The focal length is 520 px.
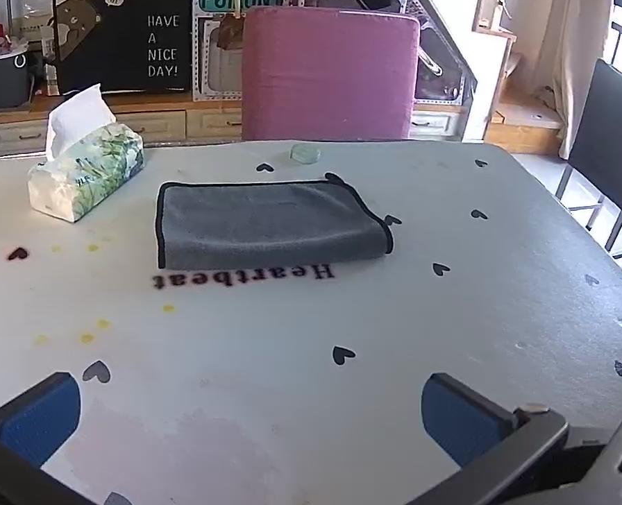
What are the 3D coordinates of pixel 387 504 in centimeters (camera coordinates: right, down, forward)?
(7.1, 21.8, 40.9)

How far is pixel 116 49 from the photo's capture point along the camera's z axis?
6.686 ft

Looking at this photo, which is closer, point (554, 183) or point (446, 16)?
point (446, 16)

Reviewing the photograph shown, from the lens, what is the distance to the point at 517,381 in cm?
53.9

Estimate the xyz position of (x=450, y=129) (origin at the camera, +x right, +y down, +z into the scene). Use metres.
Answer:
(0.769, -0.666, 2.705)

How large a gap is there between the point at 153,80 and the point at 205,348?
6.439 feet

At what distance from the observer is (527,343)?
58.6 cm

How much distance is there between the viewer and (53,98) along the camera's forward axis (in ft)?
6.949

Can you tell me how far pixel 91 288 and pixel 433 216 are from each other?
1.651 ft

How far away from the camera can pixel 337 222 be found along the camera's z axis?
710 mm

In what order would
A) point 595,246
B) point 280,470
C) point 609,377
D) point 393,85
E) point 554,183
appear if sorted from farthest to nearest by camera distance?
point 554,183 > point 393,85 > point 595,246 > point 609,377 > point 280,470

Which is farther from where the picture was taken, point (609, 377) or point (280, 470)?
point (609, 377)

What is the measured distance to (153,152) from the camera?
2.721ft

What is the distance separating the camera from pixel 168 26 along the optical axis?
202.9 centimetres

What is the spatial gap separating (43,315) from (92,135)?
29.4 centimetres

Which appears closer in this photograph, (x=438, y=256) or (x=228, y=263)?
(x=228, y=263)

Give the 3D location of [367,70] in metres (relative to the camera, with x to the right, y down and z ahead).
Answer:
(0.251, -0.766, 2.089)

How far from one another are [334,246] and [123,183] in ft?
1.105

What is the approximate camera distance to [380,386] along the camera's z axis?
51.4 cm

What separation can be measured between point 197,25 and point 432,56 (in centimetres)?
114.2

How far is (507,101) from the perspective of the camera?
2886mm

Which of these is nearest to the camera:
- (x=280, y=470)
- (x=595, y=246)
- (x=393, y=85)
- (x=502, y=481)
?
(x=502, y=481)

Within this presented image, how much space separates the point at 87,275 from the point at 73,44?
1.852 m
